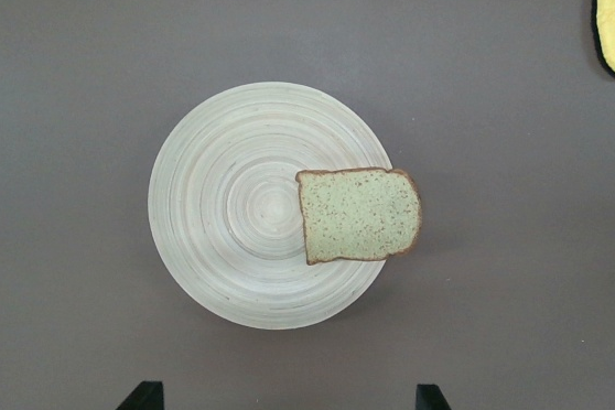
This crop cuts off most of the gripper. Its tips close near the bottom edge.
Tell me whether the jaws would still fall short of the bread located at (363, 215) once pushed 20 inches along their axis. no
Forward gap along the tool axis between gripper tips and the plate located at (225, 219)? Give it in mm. 381 millimeters
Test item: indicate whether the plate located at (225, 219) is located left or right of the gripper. left
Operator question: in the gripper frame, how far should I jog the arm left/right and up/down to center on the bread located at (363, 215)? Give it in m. 0.061 meters to the right / 0.050 meters up
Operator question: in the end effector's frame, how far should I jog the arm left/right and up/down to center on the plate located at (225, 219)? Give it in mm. 108 millimeters to the left / 43 millimeters up
